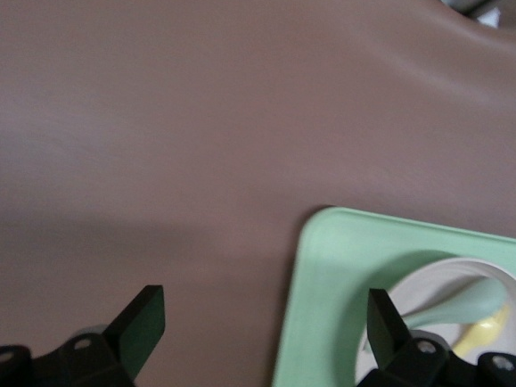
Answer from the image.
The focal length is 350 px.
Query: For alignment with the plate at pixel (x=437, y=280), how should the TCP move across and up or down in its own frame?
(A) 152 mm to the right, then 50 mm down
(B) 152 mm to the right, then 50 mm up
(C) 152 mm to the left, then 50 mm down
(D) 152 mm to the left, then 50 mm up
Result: A
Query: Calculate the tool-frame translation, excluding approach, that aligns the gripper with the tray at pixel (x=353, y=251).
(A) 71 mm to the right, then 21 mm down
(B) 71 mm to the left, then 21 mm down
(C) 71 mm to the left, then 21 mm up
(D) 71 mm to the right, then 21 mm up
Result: A
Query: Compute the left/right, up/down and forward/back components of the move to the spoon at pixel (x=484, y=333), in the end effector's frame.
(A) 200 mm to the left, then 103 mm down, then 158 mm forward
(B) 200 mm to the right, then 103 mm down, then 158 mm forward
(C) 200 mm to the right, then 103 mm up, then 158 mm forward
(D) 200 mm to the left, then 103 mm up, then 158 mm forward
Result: B
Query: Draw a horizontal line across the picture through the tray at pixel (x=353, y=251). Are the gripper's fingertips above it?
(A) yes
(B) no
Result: B
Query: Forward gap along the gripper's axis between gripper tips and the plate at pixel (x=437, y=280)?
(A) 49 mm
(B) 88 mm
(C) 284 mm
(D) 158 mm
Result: D
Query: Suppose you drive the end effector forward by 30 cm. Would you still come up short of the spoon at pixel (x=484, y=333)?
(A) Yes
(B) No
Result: B
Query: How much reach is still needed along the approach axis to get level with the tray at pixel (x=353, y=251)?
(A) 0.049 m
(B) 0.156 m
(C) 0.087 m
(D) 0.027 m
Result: B
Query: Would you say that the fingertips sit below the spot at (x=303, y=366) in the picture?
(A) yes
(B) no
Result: B
